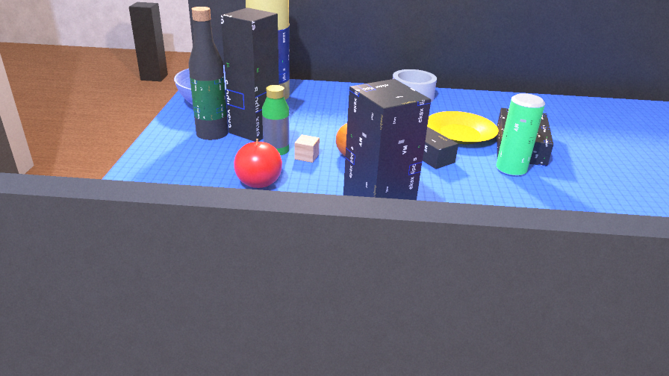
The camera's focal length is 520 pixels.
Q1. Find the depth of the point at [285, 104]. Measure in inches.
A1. 35.5in

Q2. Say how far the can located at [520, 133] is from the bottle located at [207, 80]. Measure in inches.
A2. 21.2in

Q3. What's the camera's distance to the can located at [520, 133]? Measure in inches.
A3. 33.9in

